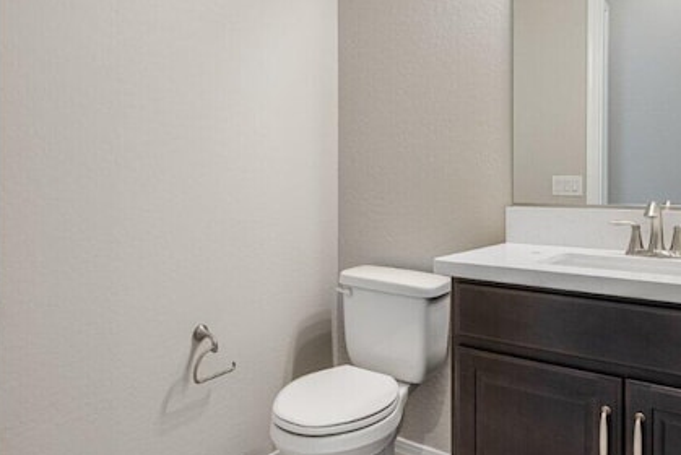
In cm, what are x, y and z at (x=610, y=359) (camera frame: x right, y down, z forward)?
(60, 29, 131)

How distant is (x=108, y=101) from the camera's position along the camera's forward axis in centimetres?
151

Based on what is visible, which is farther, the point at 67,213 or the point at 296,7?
the point at 296,7

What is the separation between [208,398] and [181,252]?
1.66 ft

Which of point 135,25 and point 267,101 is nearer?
point 135,25

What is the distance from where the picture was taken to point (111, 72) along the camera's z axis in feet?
4.95

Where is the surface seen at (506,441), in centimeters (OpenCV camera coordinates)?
(41, 53, 146)

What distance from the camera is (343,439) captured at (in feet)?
5.26

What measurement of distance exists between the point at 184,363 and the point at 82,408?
0.34 m

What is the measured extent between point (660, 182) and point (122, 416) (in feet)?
5.62

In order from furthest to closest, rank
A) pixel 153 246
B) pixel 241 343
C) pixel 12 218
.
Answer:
pixel 241 343 → pixel 153 246 → pixel 12 218

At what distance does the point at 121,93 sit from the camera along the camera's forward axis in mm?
1536

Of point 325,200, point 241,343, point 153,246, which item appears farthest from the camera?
point 325,200

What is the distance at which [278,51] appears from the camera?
6.73 feet

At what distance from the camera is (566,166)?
6.08 feet

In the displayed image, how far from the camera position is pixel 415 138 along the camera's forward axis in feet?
7.05

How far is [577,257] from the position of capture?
66.7 inches

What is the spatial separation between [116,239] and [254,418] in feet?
2.93

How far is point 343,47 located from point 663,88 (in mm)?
1199

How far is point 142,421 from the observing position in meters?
1.67

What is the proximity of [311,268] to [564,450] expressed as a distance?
1.17m

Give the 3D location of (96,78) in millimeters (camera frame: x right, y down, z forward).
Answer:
(-666, -406, 1475)
